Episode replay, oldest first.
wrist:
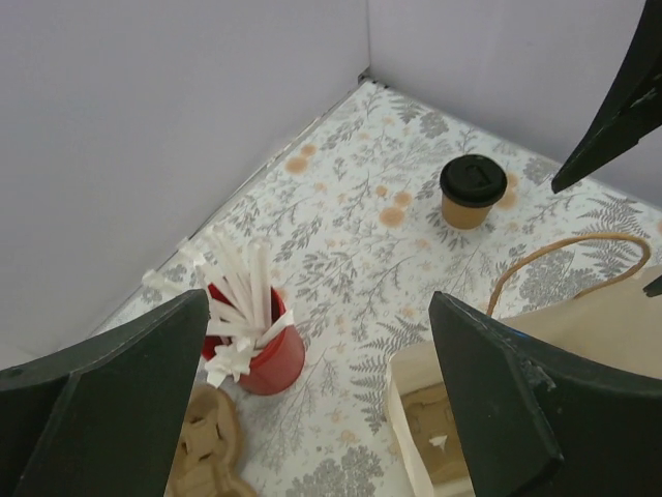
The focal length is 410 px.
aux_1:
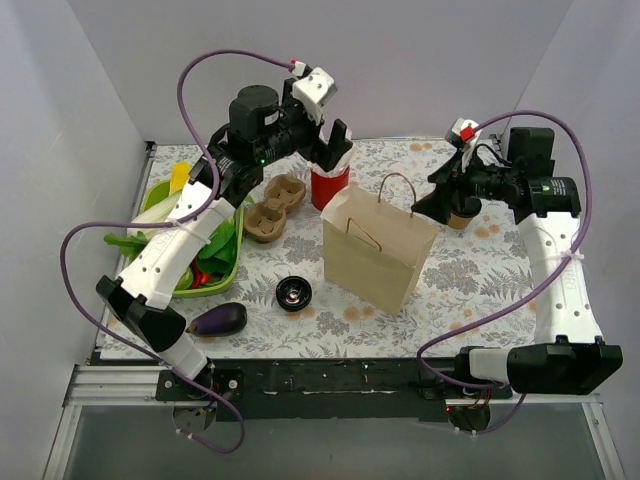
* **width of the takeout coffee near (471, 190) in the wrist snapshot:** 8.2 cm.
